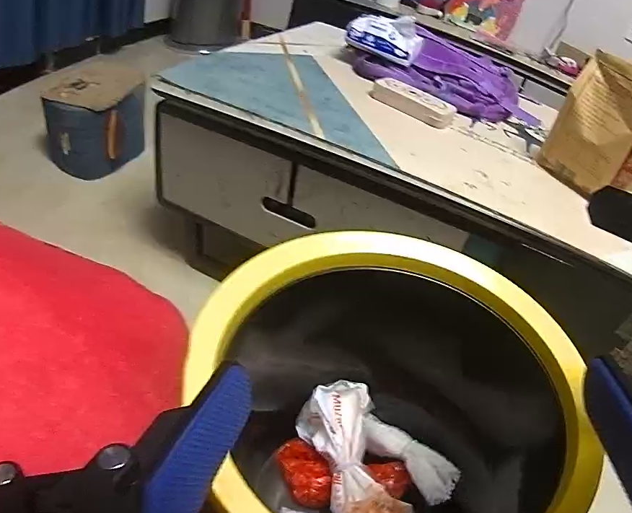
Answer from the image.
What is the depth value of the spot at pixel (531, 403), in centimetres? approx. 30.2 cm
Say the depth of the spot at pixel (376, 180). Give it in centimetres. approx. 63.6 cm
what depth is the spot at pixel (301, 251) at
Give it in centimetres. approx. 33.1 cm
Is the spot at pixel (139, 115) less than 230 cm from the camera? yes
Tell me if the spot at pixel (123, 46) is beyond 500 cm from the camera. no
